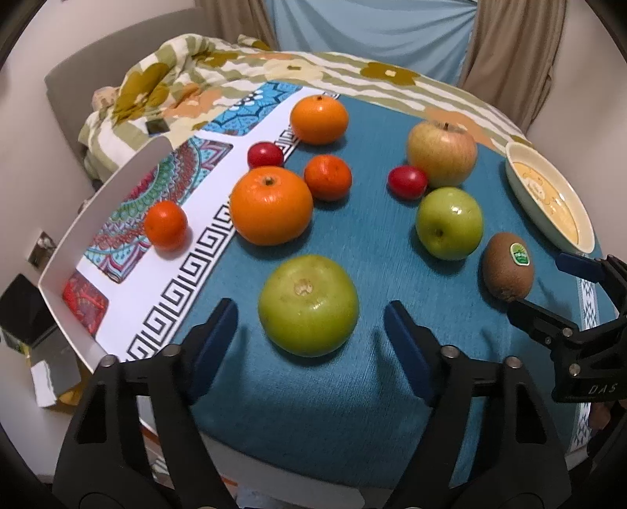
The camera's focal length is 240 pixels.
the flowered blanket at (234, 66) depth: 0.832 m
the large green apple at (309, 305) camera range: 0.104 m
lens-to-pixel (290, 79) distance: 0.788 m
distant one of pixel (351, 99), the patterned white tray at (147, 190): pixel (351, 99)
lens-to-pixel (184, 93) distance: 0.710 m
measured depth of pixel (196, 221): 0.183 m
